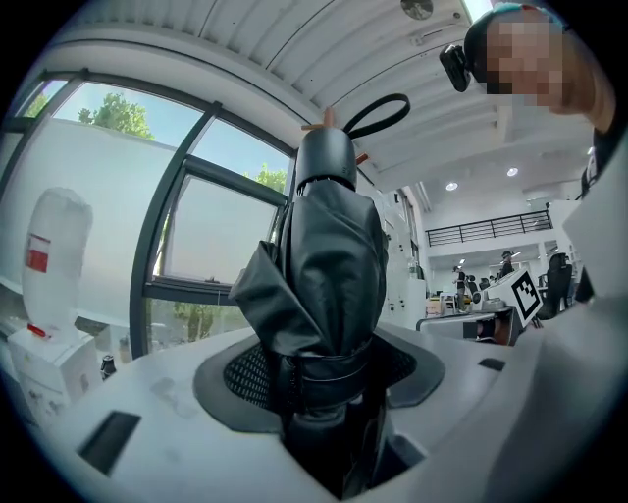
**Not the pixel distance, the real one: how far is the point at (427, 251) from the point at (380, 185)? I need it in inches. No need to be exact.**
215in.

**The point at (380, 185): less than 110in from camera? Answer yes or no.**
Yes.

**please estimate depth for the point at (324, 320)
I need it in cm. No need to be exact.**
7cm.

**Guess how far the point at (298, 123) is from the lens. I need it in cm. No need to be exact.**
113cm.

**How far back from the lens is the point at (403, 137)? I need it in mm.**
1399mm.

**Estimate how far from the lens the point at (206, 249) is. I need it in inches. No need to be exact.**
36in.

